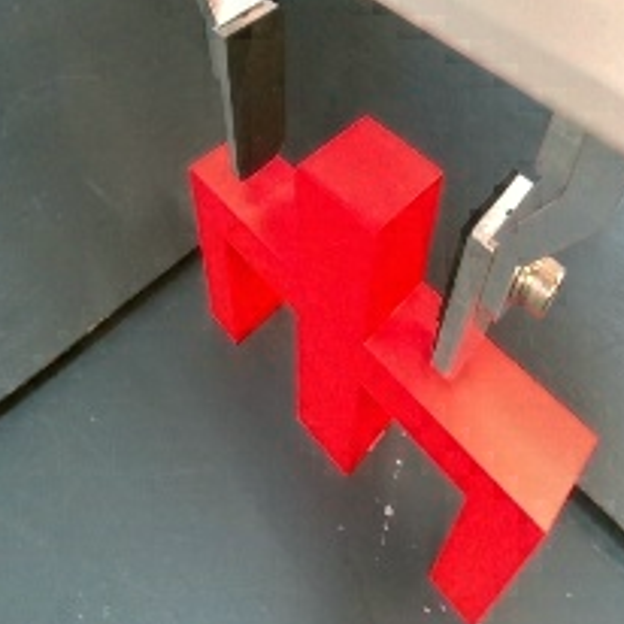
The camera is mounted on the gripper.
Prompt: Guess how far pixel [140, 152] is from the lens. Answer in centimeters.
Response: About 23.7 centimeters.

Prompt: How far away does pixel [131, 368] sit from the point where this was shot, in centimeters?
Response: 22.2 centimeters or so.

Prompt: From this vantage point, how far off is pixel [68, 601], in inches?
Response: 6.7 inches, roughly.

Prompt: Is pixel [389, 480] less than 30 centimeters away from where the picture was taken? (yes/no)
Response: yes

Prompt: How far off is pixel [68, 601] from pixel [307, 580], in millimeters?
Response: It's about 88 millimeters.

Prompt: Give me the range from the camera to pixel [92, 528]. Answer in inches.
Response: Approximately 7.2 inches.

